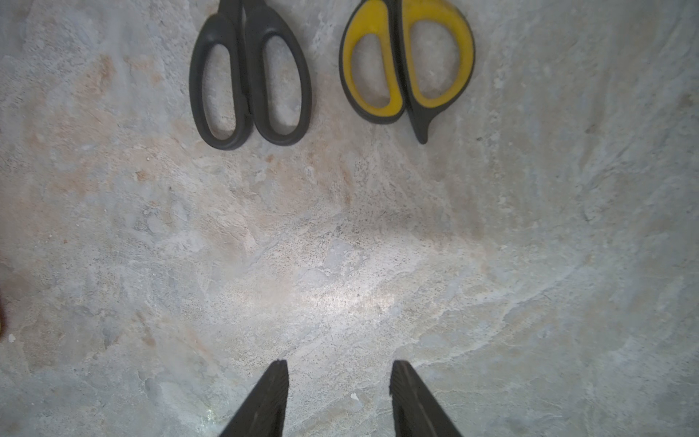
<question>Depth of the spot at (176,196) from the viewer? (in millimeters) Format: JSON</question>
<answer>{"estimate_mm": 168}</answer>
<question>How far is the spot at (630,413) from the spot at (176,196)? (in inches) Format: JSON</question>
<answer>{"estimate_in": 13}</answer>
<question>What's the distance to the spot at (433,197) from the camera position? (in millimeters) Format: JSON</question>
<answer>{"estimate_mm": 149}</answer>
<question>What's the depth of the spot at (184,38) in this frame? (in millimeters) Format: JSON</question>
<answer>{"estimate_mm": 147}</answer>
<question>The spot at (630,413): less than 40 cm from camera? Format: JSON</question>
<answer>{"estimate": true}</answer>
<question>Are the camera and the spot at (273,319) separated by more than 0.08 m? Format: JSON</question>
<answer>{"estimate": true}</answer>
